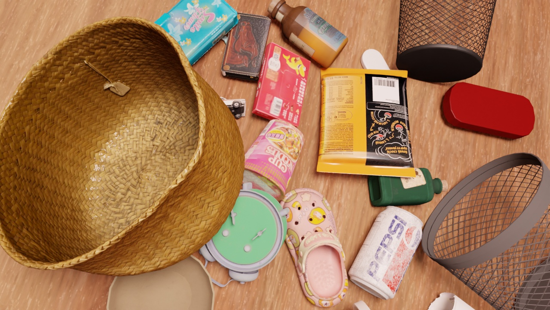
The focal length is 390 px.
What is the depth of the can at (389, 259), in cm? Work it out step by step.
Edges: (407, 211), (367, 291)
Actual size ≈ 14.8 cm
Apparent size = √((407 − 367)² + (291 − 211)²) = 89 px
Distance from the camera = focal length × actual size ÷ apparent size = 390 × 14.8 ÷ 89 = 64.9 cm
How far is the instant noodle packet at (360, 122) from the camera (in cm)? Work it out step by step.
Edges: (364, 68), (364, 175)
Actual size ≈ 18.8 cm
Apparent size = 175 − 68 = 107 px
Distance from the camera = focal length × actual size ÷ apparent size = 390 × 18.8 ÷ 107 = 68.5 cm
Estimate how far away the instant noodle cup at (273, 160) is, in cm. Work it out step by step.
Edges: (285, 121), (259, 189)
Actual size ≈ 12.1 cm
Apparent size = √((285 − 259)² + (189 − 121)²) = 73 px
Distance from the camera = focal length × actual size ÷ apparent size = 390 × 12.1 ÷ 73 = 64.6 cm
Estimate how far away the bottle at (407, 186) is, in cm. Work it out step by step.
Edges: (369, 195), (446, 181)
Actual size ≈ 13.6 cm
Apparent size = √((446 − 369)² + (195 − 181)²) = 78 px
Distance from the camera = focal length × actual size ÷ apparent size = 390 × 13.6 ÷ 78 = 68.0 cm
